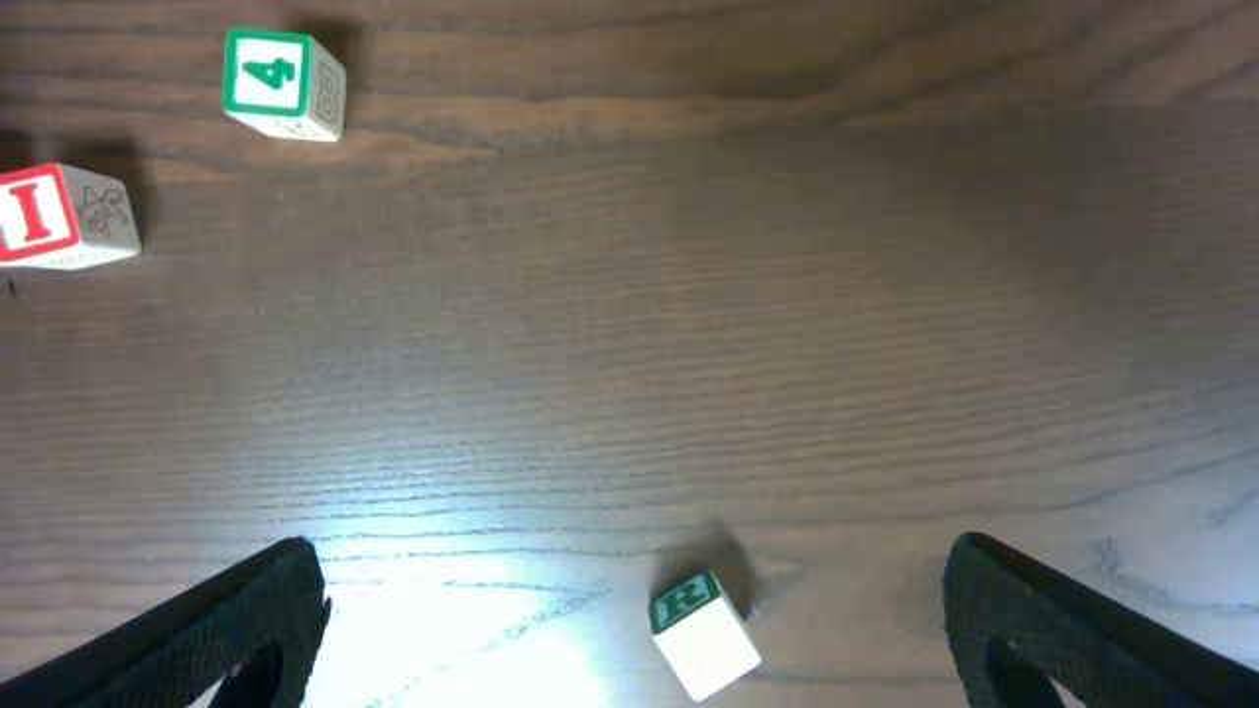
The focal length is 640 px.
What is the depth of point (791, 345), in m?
0.26
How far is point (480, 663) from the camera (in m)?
0.26
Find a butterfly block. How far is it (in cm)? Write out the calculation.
Pixel: (67, 219)
Edge pixels: (70, 168), (70, 268)
Span in the image = 268 - 168 = 100 px
True span ~ 3.7 cm
Depth = focal length * true span / span in the image = 640 * 3.7 / 100 = 23.7 cm
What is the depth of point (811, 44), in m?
0.26
